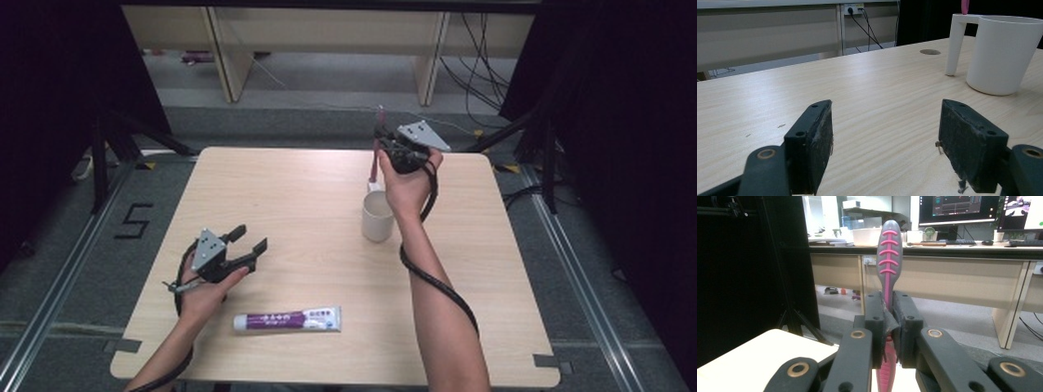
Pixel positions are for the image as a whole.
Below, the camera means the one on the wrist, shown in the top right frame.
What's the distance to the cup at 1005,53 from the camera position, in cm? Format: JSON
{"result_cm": 25.1}
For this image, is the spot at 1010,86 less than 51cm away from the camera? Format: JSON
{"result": true}
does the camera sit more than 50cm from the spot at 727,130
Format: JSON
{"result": false}
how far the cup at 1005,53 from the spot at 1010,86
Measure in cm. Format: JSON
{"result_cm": 5.1}
